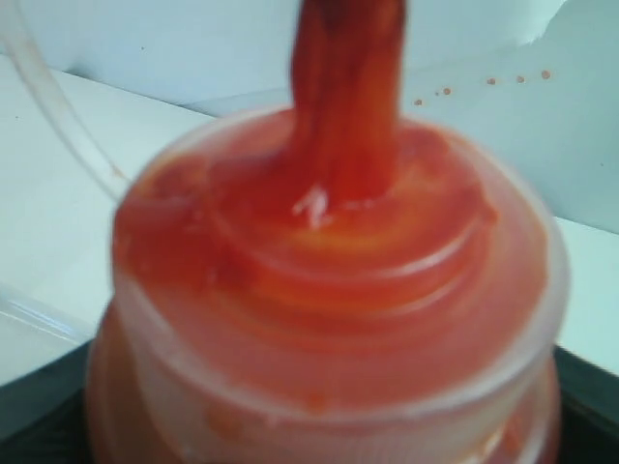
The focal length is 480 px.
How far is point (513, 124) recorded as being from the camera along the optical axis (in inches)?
18.58

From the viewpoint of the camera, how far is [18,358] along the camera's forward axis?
1.041ft

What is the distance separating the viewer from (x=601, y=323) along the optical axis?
39.0cm

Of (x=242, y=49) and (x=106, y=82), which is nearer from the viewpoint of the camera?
(x=242, y=49)

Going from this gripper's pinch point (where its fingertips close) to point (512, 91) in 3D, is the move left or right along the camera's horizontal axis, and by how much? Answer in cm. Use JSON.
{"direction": "right", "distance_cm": 19.1}

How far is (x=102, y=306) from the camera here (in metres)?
0.36

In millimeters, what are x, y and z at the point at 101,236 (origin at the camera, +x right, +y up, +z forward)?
(-182, -21, 421)

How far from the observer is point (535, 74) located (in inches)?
17.25

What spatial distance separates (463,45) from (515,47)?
46 millimetres

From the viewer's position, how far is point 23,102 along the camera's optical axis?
1.967 feet

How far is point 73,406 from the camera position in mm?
68

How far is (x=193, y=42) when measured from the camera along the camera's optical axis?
0.56m

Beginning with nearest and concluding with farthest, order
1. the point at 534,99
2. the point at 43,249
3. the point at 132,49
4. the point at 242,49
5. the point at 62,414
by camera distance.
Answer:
the point at 62,414
the point at 43,249
the point at 534,99
the point at 242,49
the point at 132,49

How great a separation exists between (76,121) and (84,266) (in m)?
0.26

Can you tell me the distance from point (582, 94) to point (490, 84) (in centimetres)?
7.8

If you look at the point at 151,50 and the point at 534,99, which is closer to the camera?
the point at 534,99

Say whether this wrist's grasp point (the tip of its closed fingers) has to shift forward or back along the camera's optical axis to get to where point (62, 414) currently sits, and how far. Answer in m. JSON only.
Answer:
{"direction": "back", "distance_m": 0.054}

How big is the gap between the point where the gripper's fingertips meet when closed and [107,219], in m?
0.37

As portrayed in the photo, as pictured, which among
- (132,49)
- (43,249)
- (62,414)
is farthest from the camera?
(132,49)

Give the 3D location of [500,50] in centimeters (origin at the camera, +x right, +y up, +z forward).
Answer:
(17.5, 14.8, 43.9)

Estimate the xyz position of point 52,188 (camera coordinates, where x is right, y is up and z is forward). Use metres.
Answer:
(-0.250, 0.024, 0.469)

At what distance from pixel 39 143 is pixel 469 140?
465 millimetres

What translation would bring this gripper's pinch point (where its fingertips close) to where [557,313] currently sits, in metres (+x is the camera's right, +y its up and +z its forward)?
(0.199, -0.048, 0.268)

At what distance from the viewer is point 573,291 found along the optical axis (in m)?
0.42

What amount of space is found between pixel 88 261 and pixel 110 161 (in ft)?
0.51

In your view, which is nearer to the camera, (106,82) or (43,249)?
(43,249)

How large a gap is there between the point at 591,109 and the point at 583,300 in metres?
0.17
